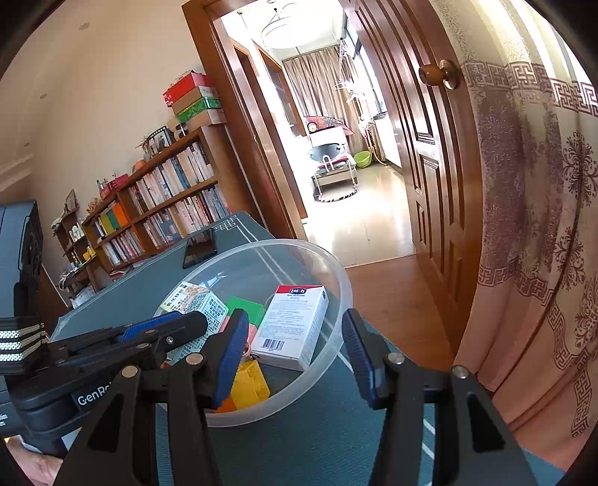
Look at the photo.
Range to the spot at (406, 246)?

1491 millimeters

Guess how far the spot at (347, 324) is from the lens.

99 millimeters

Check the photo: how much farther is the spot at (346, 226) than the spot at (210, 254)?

1703 millimeters

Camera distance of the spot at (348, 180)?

3323 millimeters

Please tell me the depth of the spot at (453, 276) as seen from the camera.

672 millimeters

